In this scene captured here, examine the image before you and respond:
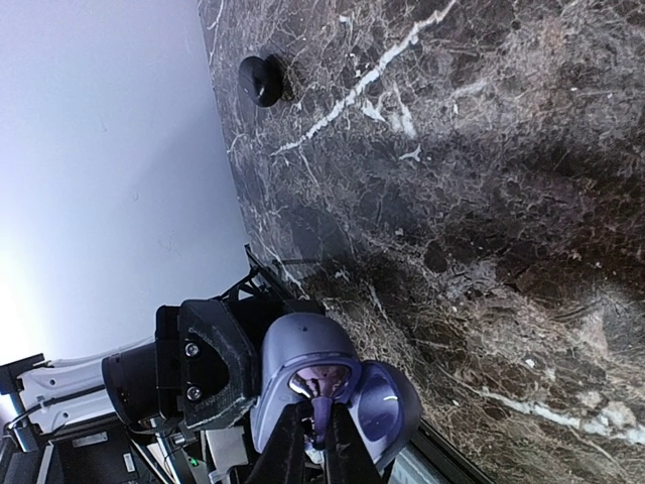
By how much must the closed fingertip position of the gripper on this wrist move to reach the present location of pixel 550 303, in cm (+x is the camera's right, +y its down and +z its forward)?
(8.5, -3.0, 0.9)

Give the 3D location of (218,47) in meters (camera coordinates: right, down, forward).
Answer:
(-0.138, -0.284, 0.436)

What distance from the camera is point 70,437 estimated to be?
584 mm

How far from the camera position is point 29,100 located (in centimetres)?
45.5

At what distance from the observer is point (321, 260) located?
1.004 ft

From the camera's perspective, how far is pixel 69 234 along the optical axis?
0.544m

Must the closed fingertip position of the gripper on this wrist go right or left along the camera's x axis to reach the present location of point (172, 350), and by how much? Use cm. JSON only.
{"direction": "left", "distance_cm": 7.5}

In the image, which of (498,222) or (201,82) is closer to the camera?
(498,222)

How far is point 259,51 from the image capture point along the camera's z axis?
0.290 m

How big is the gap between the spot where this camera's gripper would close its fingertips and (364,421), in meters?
0.018

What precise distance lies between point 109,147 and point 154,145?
0.288ft

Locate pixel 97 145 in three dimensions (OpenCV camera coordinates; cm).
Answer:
(-39.4, -17.7, 53.0)

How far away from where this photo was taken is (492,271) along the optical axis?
12.8cm

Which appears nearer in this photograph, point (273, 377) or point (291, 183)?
point (273, 377)

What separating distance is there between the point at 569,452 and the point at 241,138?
474mm

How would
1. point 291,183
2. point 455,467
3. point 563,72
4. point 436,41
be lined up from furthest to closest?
1. point 291,183
2. point 455,467
3. point 436,41
4. point 563,72

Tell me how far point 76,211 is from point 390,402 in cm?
65.6

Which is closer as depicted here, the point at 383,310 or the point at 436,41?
the point at 436,41

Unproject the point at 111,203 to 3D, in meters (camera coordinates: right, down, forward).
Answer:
(-0.374, -0.073, 0.564)

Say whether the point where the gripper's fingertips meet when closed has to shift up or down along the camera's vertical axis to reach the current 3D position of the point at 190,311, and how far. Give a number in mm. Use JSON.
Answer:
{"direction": "up", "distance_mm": 20}

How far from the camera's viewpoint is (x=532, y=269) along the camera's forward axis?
108mm

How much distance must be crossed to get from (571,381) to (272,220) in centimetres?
36.6

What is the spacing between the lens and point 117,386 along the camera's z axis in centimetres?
20.6

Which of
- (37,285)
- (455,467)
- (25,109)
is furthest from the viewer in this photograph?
(37,285)

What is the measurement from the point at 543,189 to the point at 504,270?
0.039 meters

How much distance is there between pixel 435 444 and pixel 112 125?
2.169ft

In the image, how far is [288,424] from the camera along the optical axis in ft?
0.257
